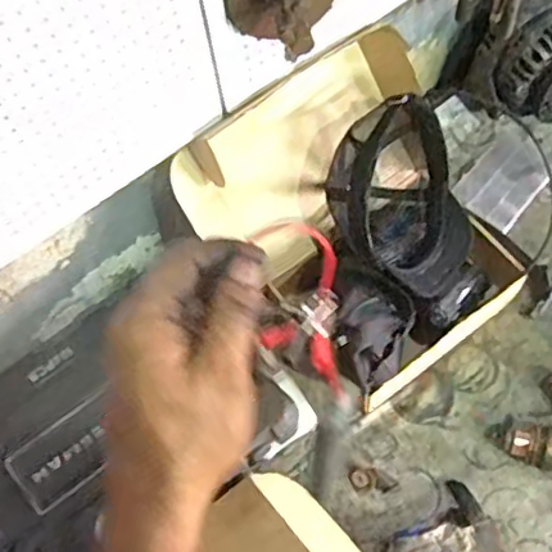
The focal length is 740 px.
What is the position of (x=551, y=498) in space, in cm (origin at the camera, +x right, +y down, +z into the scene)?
(33.5, 27.0, 85.0)

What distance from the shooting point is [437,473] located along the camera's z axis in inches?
34.42

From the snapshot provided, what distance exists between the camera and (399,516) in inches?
33.50

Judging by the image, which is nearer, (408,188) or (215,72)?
(215,72)

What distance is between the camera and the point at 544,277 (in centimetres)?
94.7

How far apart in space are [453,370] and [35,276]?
1.702 feet

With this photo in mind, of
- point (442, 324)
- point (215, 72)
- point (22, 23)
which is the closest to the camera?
point (22, 23)

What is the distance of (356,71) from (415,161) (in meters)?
0.141

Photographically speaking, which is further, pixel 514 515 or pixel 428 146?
pixel 428 146

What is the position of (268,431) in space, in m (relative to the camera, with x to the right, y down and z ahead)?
(-0.008, 0.180, 0.839)

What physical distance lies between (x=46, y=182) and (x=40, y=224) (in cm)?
5.9

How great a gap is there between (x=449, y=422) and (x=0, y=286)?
549 mm

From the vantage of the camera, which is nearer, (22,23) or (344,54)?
(22,23)

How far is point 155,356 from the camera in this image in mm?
331

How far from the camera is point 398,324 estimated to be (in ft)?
2.591

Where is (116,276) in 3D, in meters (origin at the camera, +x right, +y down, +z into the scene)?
(-0.201, 0.004, 0.968)

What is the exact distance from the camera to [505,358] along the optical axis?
94.5cm

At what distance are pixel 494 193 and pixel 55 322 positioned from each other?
621mm

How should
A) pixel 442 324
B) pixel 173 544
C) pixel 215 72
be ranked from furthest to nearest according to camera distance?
pixel 442 324 > pixel 215 72 > pixel 173 544

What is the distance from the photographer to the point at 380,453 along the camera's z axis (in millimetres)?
885

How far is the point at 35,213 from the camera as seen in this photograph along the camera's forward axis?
766 millimetres

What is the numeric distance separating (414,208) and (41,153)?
0.467m

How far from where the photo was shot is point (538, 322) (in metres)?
0.958
